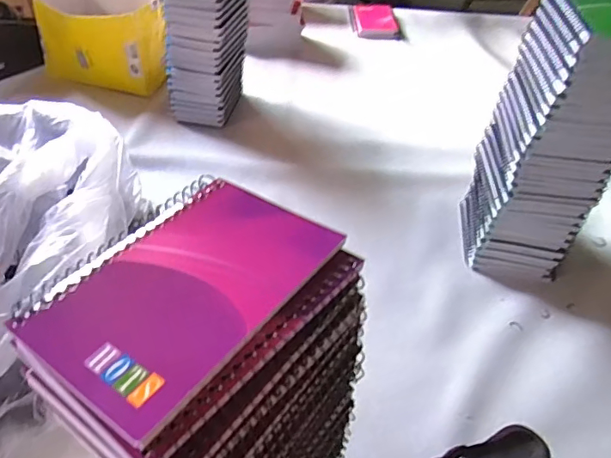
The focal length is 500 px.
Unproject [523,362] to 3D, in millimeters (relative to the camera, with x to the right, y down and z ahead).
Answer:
(217, 136, 534)

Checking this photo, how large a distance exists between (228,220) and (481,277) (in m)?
0.46

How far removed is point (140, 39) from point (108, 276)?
72.1 cm

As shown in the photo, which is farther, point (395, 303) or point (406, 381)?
point (395, 303)

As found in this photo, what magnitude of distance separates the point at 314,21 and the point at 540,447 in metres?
1.02

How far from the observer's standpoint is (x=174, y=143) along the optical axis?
0.78 metres

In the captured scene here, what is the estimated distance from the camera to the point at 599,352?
1.780 feet

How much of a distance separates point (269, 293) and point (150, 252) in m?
0.06

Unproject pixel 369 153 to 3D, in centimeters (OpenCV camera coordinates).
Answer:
(9.3, -11.2, 79.1)

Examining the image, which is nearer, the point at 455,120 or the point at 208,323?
the point at 208,323

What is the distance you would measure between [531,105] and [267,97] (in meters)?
0.49

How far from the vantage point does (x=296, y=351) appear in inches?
8.18

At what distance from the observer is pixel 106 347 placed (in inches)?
7.21

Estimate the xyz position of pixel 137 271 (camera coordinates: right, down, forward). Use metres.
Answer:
(-0.074, 0.019, 0.214)

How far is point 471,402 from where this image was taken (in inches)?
19.78

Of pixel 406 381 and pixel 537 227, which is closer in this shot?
pixel 406 381

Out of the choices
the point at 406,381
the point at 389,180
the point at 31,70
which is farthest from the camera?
the point at 31,70

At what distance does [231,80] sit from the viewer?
83.3cm

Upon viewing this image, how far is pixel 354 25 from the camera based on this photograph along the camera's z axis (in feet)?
3.76

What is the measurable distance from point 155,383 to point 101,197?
35.5 cm

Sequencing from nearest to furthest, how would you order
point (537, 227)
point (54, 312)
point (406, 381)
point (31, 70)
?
point (54, 312)
point (406, 381)
point (537, 227)
point (31, 70)

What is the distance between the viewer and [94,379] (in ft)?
0.56

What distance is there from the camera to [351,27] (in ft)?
3.75
